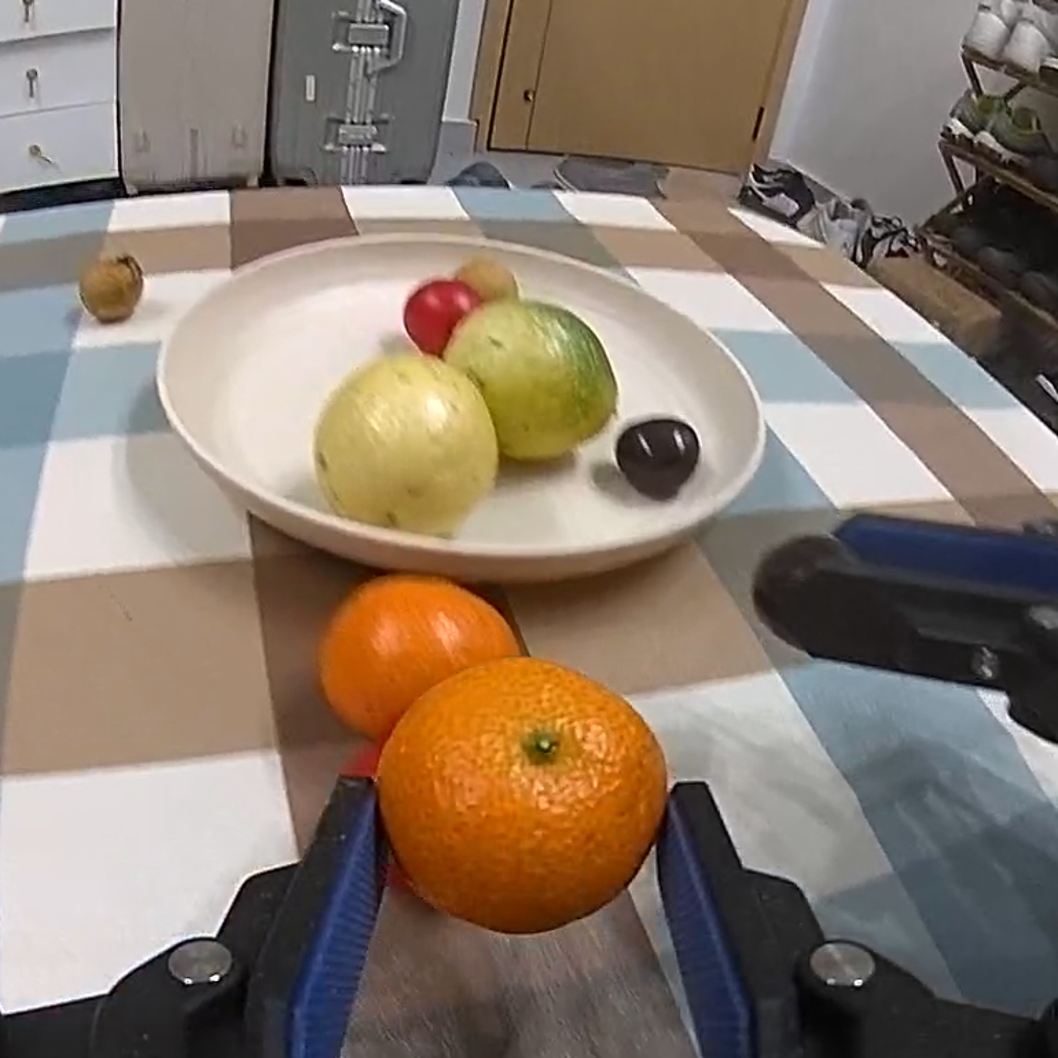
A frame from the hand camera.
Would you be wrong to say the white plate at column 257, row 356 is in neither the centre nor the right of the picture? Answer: No
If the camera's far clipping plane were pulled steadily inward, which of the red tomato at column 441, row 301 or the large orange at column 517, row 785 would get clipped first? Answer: The red tomato
